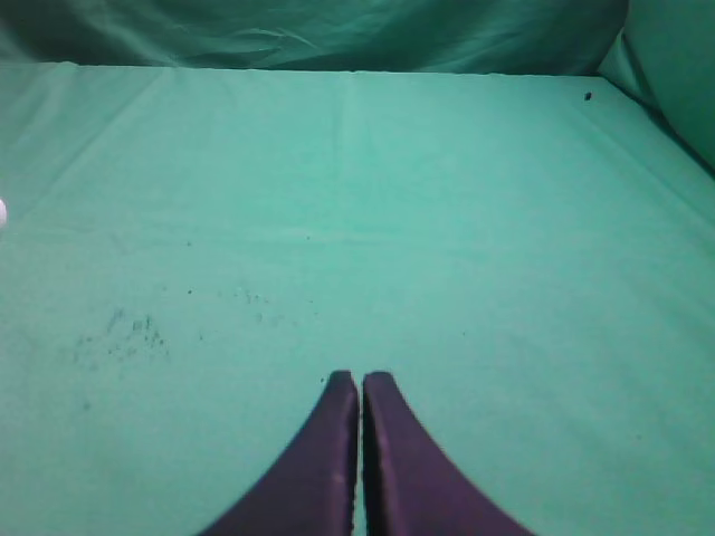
### What depth does the camera see the point at (385, 26) at? Answer in centimetres.
67.8 cm

### What depth would a depth sensor at the camera report for the point at (455, 361)? Answer in centimetres.
30.9 cm

### What distance separates the point at (455, 361) from the point at (604, 105)? Answer in centimetres.
42.6 cm

### distance from camera to the point at (430, 193)? Answer in centimetres.
45.3 cm

### how far apart the point at (379, 314) and the point at (430, 193)
Answer in centimetres.
15.0 cm

